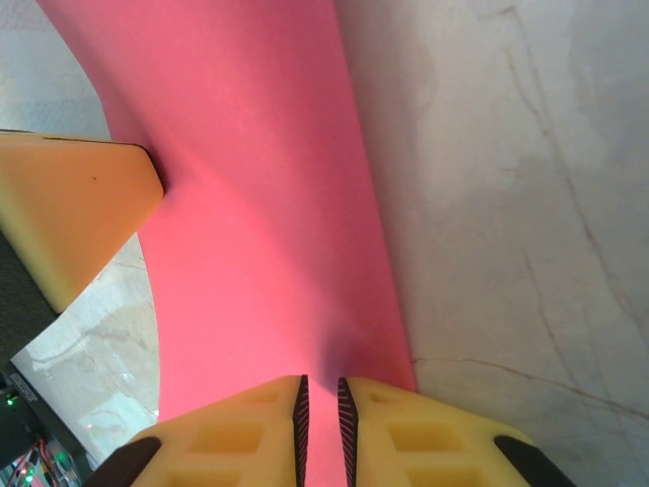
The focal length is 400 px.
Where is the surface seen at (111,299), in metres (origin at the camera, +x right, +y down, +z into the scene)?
(-0.087, 0.023, 0.165)

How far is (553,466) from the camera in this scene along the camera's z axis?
2.15 inches

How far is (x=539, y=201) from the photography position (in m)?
0.053

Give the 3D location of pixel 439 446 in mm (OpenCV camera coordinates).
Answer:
(21, 35, 68)

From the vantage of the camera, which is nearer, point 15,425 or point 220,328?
point 220,328

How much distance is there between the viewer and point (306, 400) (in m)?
0.090

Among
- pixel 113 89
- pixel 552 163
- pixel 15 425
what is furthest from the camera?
pixel 15 425

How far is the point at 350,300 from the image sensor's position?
0.257ft

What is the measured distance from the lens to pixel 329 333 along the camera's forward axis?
3.37 inches

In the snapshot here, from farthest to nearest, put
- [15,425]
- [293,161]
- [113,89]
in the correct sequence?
[15,425] > [113,89] > [293,161]

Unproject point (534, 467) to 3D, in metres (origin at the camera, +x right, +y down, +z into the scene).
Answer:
(0.030, 0.031, 0.055)

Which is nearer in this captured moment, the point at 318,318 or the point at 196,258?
the point at 318,318

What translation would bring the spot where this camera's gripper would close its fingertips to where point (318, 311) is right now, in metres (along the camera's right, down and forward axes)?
(-0.002, -0.021, -0.008)

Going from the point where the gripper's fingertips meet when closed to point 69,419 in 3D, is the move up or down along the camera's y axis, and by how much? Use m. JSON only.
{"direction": "down", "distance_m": 0.112}

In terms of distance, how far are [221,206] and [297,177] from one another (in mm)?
26

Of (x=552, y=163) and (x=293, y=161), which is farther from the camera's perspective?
(x=293, y=161)

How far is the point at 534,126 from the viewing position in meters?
0.050

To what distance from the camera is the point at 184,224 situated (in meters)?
0.105

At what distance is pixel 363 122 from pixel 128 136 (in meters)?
0.073

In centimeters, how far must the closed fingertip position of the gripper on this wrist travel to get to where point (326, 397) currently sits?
0.2

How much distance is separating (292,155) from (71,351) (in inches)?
9.23

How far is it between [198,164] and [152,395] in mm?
129

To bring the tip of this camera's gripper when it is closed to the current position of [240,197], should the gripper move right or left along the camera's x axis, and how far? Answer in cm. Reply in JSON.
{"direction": "left", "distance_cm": 1.9}

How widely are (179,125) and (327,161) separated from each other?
41 millimetres

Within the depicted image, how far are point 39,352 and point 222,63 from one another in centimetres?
32.4

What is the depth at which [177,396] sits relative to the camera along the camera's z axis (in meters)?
0.157

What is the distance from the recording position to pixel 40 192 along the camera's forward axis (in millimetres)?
75
